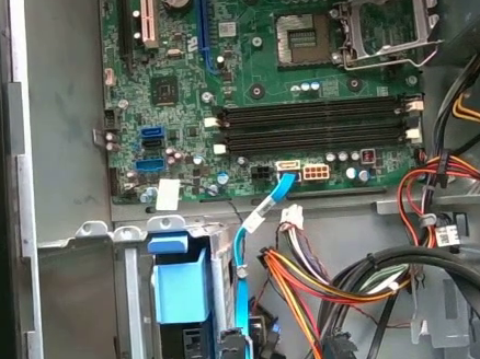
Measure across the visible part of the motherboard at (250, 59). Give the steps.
Physical span: about 25.0 cm
Edge pixels: (104, 64), (430, 55)
Span in pixels = sqrt((430 - 104)^2 + (64 - 55)^2) = 326 px
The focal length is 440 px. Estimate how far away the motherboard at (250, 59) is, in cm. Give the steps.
Distance from the camera = focal length * physical span / span in pixels = 440 * 25.0 / 326 = 33.7 cm
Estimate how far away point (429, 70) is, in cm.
34.3
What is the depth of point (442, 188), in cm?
31.5
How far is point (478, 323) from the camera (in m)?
0.280
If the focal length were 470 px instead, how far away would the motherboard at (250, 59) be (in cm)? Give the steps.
Distance from the camera = focal length * physical span / span in pixels = 470 * 25.0 / 326 = 36.0 cm
